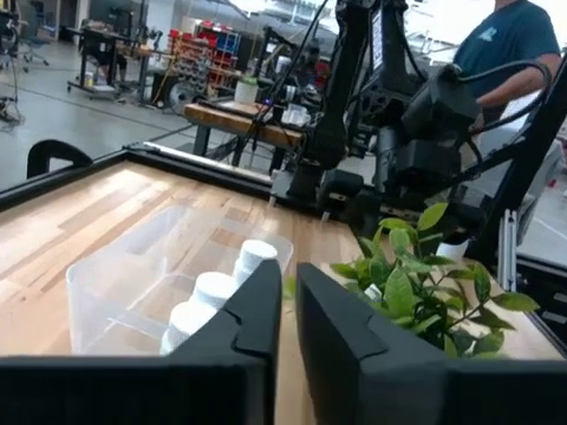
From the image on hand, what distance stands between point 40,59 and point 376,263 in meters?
5.579

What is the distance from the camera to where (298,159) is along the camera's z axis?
742 mm

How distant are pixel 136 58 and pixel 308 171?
14.170ft

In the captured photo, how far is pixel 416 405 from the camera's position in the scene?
1.89 inches

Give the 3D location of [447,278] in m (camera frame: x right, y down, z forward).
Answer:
(0.115, 0.047, 0.279)

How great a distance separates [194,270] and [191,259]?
26 mm

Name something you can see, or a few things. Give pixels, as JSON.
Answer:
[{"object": "person", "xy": [501, 47]}]

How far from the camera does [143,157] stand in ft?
2.531

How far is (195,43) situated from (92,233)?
12.875 ft

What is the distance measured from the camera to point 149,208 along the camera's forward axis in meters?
0.580

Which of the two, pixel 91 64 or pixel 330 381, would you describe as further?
pixel 91 64

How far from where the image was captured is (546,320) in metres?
0.789

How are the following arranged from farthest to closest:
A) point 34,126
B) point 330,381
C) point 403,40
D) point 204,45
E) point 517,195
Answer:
point 204,45 > point 34,126 > point 517,195 > point 403,40 > point 330,381

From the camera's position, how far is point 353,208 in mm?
449

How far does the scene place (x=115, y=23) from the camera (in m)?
4.235

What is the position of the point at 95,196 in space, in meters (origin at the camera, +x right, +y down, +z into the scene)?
(-0.288, -0.025, 0.565)

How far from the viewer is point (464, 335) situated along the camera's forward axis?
26.9cm

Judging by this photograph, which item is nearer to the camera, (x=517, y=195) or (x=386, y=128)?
(x=386, y=128)
